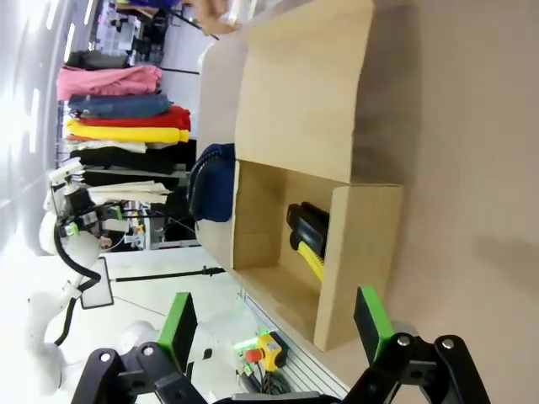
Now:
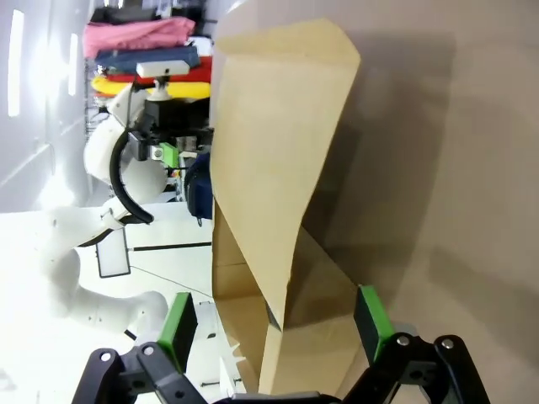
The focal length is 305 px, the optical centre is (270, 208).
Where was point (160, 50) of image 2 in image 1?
[131, 97]
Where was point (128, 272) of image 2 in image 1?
[111, 302]
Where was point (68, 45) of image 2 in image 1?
[31, 98]
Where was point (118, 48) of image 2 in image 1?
[91, 93]
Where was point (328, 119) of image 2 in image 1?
[367, 33]
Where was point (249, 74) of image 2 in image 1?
[285, 43]
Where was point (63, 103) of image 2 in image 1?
[24, 159]
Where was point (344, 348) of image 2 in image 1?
[390, 230]
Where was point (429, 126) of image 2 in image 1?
[416, 52]
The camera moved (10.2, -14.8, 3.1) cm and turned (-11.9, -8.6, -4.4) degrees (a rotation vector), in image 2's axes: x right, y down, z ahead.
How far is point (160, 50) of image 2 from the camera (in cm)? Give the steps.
Same point in image 1: (131, 97)
Lens distortion: too large to triangulate
Depth by eye: about 153.6 cm
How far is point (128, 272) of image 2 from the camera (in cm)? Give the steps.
Same point in image 1: (111, 302)
Lens distortion: too large to triangulate
Depth by eye: about 103.1 cm
